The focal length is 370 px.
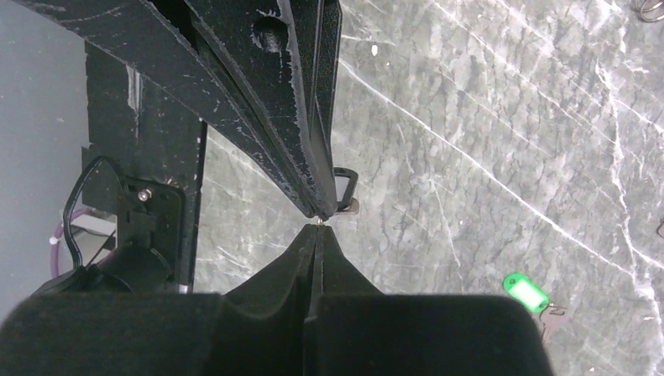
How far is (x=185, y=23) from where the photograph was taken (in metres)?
0.074

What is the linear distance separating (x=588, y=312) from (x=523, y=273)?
7.7 centimetres

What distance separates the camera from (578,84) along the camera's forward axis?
0.924 ft

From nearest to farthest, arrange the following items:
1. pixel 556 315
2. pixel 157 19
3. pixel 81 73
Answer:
1. pixel 157 19
2. pixel 81 73
3. pixel 556 315

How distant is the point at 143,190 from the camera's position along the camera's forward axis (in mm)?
365

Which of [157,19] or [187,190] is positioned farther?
[187,190]

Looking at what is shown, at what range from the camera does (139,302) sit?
1.30 inches

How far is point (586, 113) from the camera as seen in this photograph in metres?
0.288

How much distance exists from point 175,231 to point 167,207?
2.7 centimetres

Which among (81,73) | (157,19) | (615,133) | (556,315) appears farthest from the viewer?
(556,315)

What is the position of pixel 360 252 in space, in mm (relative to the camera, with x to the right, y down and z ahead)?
(28, 64, 364)

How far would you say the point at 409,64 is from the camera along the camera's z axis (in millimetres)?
295

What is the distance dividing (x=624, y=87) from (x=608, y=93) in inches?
0.43

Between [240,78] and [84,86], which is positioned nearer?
[240,78]

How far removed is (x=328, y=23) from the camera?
0.130 m

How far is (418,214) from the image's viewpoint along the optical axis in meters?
0.340

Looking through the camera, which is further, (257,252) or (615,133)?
(257,252)

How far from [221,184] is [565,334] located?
37.6 cm

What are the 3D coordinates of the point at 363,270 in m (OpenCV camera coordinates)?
(0.031, 0.084, 0.371)

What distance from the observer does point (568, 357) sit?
1.223 feet

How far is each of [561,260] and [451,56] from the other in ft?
0.701

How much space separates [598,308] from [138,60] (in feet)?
1.399

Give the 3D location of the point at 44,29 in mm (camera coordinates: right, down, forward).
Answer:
(-260, -143, 325)
